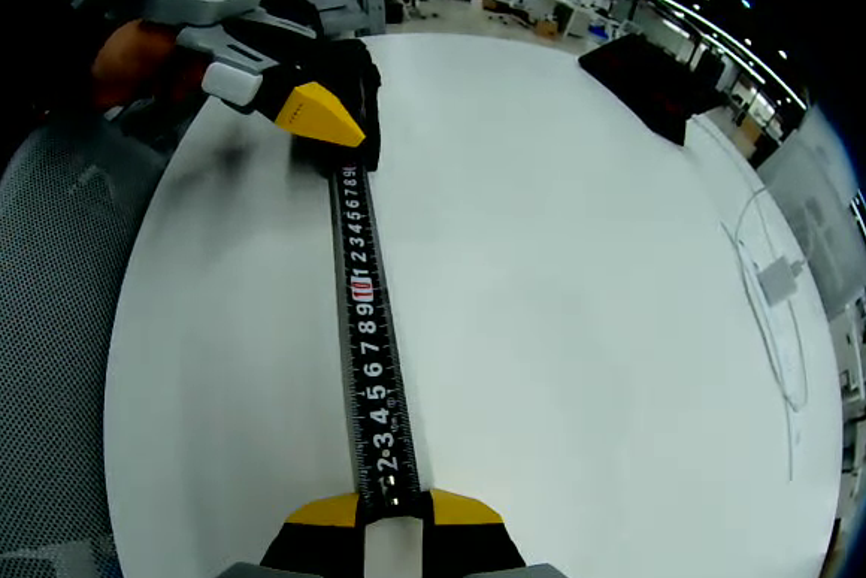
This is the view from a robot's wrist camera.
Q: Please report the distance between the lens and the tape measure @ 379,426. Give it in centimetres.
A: 11.6 centimetres
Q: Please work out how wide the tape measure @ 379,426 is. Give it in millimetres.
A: 21 millimetres
